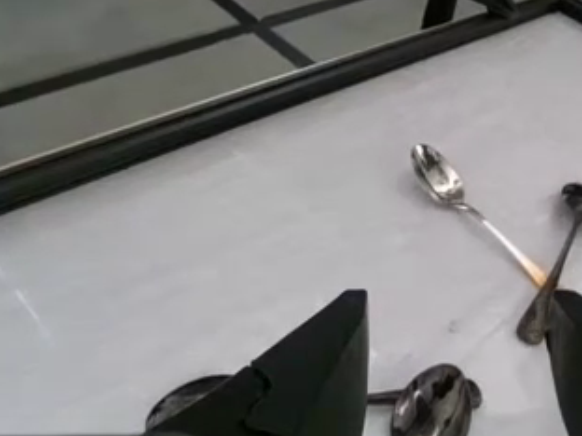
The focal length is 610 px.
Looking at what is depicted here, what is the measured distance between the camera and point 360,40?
2241 mm

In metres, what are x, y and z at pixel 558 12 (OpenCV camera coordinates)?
(0.310, -0.241, 0.658)

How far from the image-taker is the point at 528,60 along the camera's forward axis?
578 millimetres

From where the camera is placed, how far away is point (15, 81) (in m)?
1.936

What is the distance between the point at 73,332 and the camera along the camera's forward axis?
0.343 metres

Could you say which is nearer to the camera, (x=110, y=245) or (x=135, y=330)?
(x=135, y=330)

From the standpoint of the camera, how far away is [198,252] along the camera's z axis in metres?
0.385

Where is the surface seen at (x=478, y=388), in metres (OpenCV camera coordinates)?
(0.102, 0.094, 0.319)

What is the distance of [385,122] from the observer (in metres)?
0.488

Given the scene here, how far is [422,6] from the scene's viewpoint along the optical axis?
2.475 meters

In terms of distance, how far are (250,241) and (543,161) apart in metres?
0.249

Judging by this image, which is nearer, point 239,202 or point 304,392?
point 304,392

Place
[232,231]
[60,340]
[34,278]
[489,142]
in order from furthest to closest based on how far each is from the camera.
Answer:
1. [489,142]
2. [232,231]
3. [34,278]
4. [60,340]

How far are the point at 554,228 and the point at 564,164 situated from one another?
81 millimetres

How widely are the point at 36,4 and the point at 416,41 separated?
2027mm

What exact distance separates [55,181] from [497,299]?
0.287 meters

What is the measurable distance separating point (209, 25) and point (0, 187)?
196.3 cm

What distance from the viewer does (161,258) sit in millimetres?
381

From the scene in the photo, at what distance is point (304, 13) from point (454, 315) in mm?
2157

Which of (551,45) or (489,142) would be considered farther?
(551,45)

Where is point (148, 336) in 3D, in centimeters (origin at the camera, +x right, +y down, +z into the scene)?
(-7.4, 6.3, 34.2)

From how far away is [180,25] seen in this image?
222.2cm

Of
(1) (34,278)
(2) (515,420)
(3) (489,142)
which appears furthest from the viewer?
(3) (489,142)
